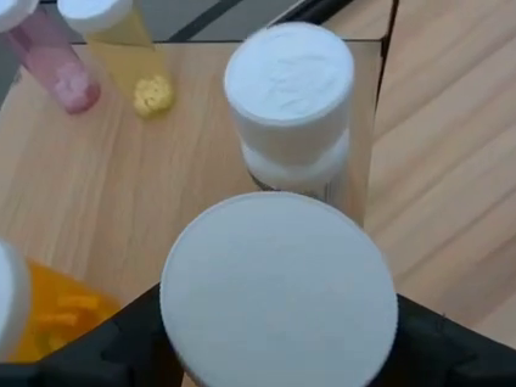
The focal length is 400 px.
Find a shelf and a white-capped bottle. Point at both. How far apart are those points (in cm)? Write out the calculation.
Shelf: pixel (144, 183), depth ≈ 17.5 cm
White-capped bottle: pixel (279, 318), depth ≈ 7.1 cm
Gap across the image ≈ 5.8 cm
Depth gap = 17.5 − 7.1 = 10.4 cm
Distance = √(gap across the image² + depth gap²) = √(5.8² + 10.4²) = 11.9 cm
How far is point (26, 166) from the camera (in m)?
0.194
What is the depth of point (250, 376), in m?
0.068
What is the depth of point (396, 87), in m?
0.335
